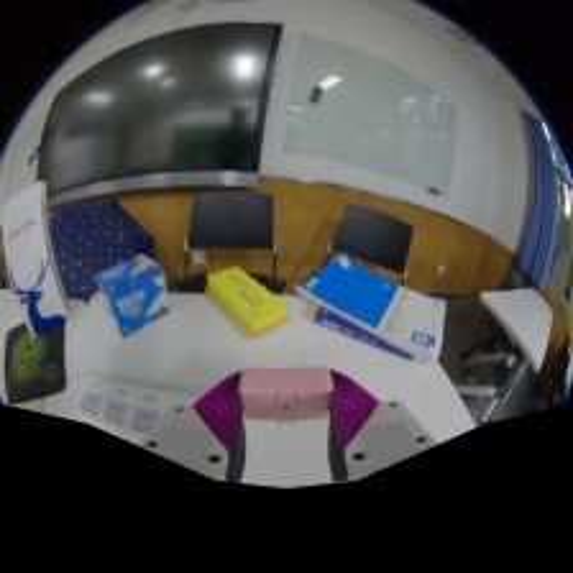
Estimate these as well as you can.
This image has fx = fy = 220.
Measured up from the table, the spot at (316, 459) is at 0.0 inches.
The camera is 10.5 inches above the table.
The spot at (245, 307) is 1.6 inches above the table.
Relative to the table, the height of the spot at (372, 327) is 1.0 inches.
